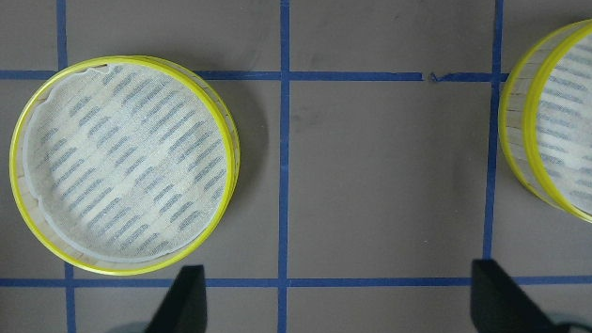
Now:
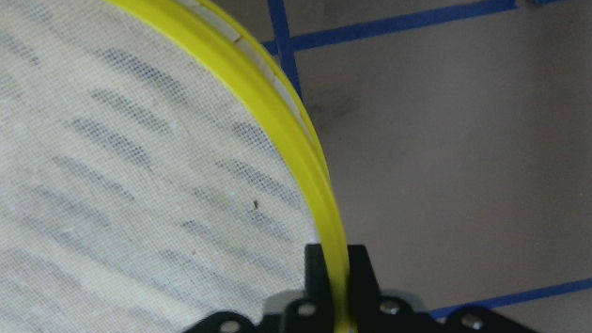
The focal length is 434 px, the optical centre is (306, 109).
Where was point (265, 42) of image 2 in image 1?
[274, 72]
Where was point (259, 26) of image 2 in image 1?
[273, 62]
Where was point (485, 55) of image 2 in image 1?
[402, 105]
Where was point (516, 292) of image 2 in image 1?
[409, 276]
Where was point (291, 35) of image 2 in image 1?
[290, 70]
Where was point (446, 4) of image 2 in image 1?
[382, 70]
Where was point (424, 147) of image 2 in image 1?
[358, 155]
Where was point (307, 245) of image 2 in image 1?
moved
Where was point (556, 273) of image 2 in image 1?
[438, 267]
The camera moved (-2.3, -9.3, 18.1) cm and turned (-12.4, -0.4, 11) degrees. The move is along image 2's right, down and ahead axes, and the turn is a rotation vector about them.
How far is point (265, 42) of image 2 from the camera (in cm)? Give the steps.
Match in image 1: (274, 72)
Lens distortion: small
With the camera's turn undone = (274, 72) rotated by (12.4, 0.4, -11) degrees = (260, -18)
Parallax in y = -18 - 42 = -60 px
Pixels from centre = -18 - 109 = -127 px
Depth = (focal length * move down - pixels from centre * move ahead) / parallax = (434 * (-9.3) - (-127) * 18.1) / (-60) = (-4036.2 - (-2298.7)) / (-60) = -1737.5 / (-60) = 29.0 cm
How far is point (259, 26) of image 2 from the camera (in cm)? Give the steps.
Match in image 1: (273, 62)
Lens distortion: small
With the camera's turn undone = (273, 62) rotated by (12.4, 0.4, -11) degrees = (257, -29)
Parallax in y = -29 - 26 = -55 px
Pixels from centre = -29 - 109 = -138 px
Depth = (focal length * move down - pixels from centre * move ahead) / parallax = (434 * (-9.3) - (-138) * 18.1) / (-55) = (-4036.2 - (-2497.8)) / (-55) = -1538.4 / (-55) = 28.0 cm
